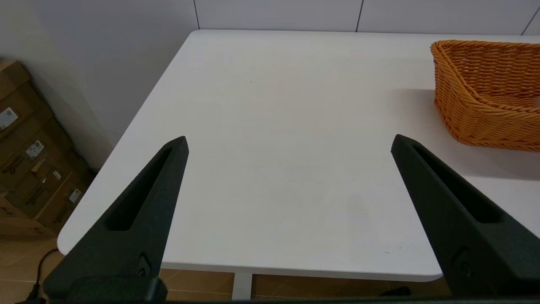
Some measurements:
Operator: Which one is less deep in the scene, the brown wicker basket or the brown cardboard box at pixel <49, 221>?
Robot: the brown wicker basket
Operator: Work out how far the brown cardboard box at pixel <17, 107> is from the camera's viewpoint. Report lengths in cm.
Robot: 76.2 cm
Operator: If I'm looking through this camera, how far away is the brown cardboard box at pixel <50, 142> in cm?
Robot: 88.9 cm
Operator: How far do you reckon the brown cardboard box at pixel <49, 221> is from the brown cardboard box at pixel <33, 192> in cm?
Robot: 13.6 cm
